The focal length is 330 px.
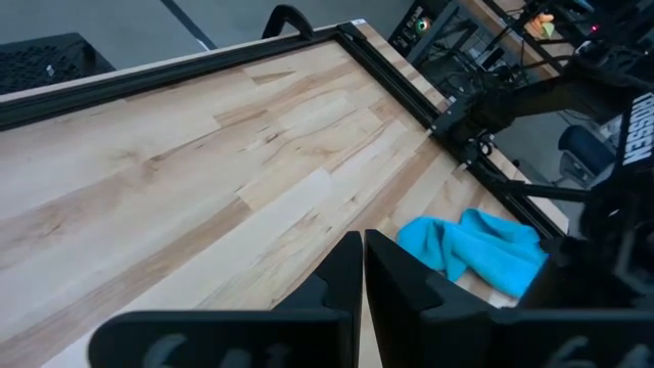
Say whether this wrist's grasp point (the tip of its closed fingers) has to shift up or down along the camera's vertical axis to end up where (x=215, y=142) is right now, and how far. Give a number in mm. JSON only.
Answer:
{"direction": "up", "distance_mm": 82}

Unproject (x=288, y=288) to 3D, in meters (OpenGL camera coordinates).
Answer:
(-0.050, -0.122, -0.398)

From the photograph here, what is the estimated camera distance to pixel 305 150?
1.753 feet

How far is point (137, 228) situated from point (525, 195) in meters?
0.709

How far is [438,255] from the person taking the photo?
52.6 centimetres

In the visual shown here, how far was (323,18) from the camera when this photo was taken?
8.434 feet

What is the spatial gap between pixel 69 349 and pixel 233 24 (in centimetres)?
213.0

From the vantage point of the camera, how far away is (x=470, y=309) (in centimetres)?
5.7

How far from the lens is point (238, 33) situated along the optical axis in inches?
79.00

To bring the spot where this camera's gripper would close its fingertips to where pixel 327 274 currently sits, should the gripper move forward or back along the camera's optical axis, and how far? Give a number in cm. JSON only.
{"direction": "back", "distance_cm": 3.7}

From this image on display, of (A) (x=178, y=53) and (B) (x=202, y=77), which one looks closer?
(B) (x=202, y=77)

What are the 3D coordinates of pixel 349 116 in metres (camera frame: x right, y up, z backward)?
(0.039, 0.139, -0.644)

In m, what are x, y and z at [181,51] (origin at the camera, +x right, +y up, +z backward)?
(-0.772, 0.706, -1.707)

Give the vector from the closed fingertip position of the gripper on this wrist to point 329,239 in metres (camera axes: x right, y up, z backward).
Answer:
(-0.011, -0.054, -0.355)

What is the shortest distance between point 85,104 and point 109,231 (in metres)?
0.170

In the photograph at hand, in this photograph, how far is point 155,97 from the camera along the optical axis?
0.453 metres

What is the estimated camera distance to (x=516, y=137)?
293.4cm

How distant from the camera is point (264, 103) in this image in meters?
0.548

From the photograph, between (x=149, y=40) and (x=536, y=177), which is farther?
(x=536, y=177)

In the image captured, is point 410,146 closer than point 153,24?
Yes

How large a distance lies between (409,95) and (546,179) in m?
2.597

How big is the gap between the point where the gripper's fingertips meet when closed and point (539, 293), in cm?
21.7

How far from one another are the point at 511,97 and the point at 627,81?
26.2 centimetres

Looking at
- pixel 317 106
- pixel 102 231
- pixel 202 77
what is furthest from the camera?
pixel 317 106

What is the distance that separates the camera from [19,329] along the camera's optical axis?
0.888ft

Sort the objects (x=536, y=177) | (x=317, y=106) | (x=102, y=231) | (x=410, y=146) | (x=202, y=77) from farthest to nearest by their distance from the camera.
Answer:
(x=536, y=177) → (x=410, y=146) → (x=317, y=106) → (x=202, y=77) → (x=102, y=231)

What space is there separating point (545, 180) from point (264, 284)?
10.040 ft
